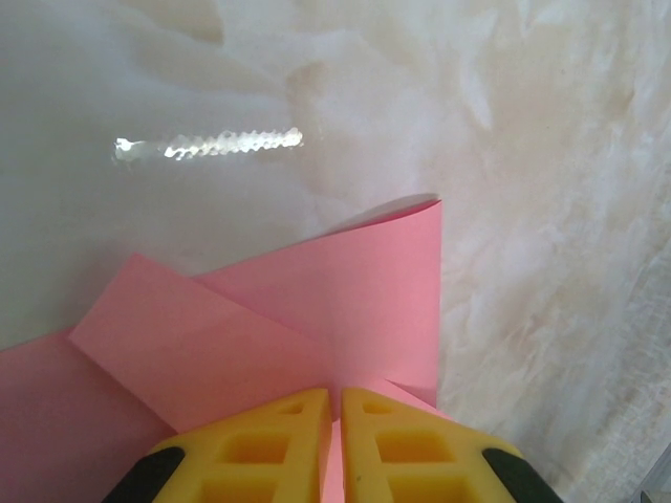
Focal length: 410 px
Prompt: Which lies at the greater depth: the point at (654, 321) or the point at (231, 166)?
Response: The point at (654, 321).

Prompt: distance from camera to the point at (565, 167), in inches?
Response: 5.1 inches.

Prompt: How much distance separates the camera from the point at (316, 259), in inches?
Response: 3.1 inches.

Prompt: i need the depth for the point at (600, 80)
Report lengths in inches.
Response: 5.0 inches.

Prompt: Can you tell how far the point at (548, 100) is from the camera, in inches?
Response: 4.5 inches.

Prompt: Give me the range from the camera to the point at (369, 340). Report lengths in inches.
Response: 3.7 inches.

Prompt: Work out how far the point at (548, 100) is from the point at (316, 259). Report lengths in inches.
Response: 3.3 inches.

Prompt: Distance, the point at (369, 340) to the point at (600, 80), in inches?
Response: 4.4 inches.

